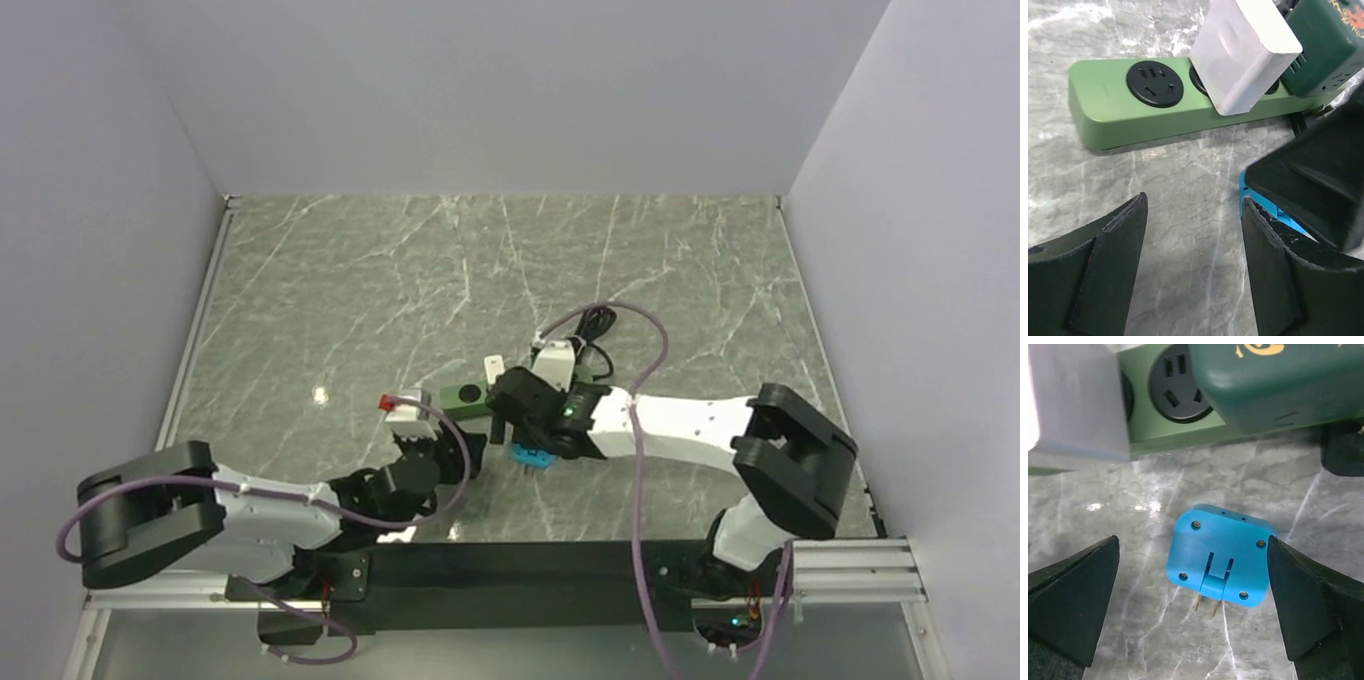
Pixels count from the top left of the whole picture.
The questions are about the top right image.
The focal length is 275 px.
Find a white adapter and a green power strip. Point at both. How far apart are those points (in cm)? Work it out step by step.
White adapter: at (1244, 52), depth ~ 14.6 cm
Green power strip: at (1116, 105), depth ~ 15.4 cm
Difference in the image plane ~ 7.6 cm
Depth difference = 15.4 - 14.6 = 0.8 cm
Straight-line distance = sqrt(difference in the image plane**2 + depth difference**2) = sqrt(7.6**2 + 0.8**2) = 7.6 cm
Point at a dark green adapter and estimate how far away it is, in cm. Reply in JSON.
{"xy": [1332, 41], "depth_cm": 18.0}
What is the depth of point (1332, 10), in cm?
17.9
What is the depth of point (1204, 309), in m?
0.18
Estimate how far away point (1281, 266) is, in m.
0.07
